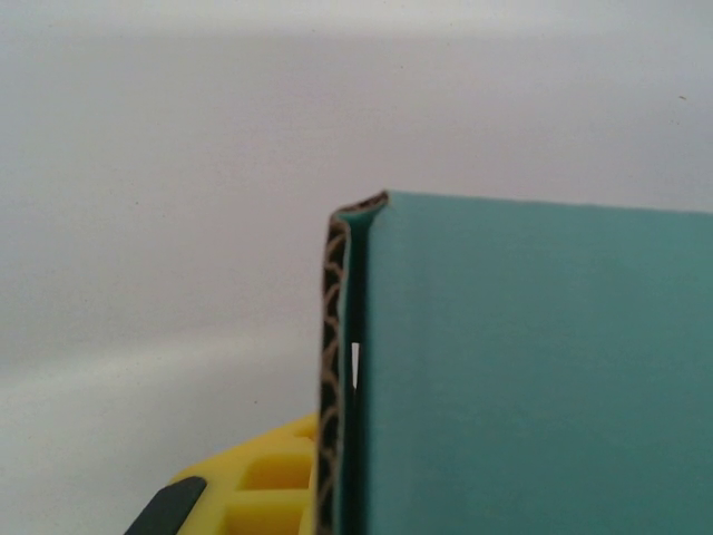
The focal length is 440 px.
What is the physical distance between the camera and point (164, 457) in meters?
0.162

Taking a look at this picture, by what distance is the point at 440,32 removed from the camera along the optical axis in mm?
244

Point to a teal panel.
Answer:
(535, 368)

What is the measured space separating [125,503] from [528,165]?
245mm

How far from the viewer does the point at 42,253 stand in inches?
6.50

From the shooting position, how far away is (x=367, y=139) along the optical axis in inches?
8.51

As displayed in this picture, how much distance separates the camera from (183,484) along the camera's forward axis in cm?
6.3

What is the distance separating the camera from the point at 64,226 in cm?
16.9

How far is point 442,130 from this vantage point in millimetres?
230

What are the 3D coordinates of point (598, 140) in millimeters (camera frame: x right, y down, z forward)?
(149, -77, 262)

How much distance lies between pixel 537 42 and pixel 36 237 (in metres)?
0.284

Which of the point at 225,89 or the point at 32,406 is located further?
the point at 225,89

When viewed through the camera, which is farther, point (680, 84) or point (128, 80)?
point (680, 84)

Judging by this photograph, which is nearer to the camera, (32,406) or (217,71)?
(32,406)

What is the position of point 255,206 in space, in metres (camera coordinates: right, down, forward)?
(-0.043, -0.027, 0.193)

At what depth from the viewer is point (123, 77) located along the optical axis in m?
0.188

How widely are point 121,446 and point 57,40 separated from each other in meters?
0.168

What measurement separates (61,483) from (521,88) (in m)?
0.288
